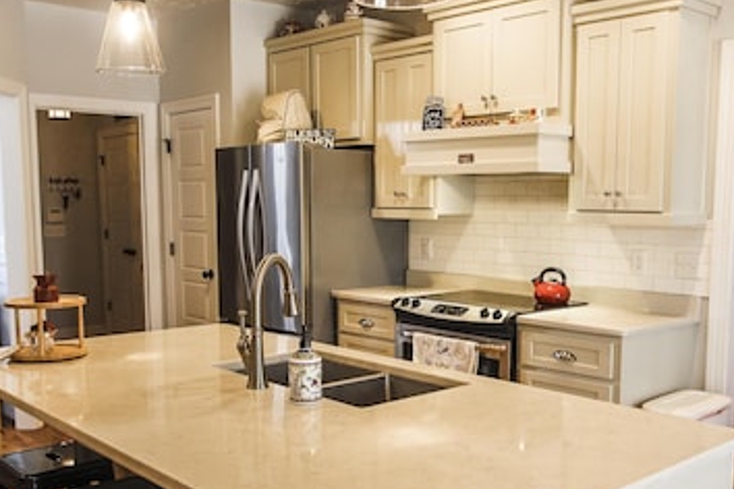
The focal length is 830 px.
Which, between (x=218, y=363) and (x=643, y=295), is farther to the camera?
(x=643, y=295)

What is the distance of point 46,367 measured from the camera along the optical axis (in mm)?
2530

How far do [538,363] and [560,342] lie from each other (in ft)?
0.50

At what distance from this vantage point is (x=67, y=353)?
2660 mm

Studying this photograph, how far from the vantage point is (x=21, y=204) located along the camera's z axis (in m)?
4.99

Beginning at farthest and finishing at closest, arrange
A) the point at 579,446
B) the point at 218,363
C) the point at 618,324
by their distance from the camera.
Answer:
the point at 618,324 → the point at 218,363 → the point at 579,446

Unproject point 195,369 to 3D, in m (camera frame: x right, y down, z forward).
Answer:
(-0.51, 0.38, 2.49)

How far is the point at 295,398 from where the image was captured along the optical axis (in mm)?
2086

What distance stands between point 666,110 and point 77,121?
19.1ft

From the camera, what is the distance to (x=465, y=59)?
415cm

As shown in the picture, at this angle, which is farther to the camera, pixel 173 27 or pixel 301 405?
pixel 173 27

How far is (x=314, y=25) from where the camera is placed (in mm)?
5408

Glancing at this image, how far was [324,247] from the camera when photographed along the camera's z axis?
15.1 ft

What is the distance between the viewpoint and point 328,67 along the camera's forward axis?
4943mm

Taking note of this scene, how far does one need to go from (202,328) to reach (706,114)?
2335 millimetres

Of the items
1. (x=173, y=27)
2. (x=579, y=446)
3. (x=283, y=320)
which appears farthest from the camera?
(x=173, y=27)

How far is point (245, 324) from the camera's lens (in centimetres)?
235

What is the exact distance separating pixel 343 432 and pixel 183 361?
96 centimetres

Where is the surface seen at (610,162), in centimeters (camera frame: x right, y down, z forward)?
(107, -36, 364)

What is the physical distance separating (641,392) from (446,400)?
165 centimetres

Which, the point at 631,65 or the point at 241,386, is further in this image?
the point at 631,65

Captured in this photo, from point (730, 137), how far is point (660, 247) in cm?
57

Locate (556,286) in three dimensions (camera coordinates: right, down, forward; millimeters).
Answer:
(912, 206, 3940)
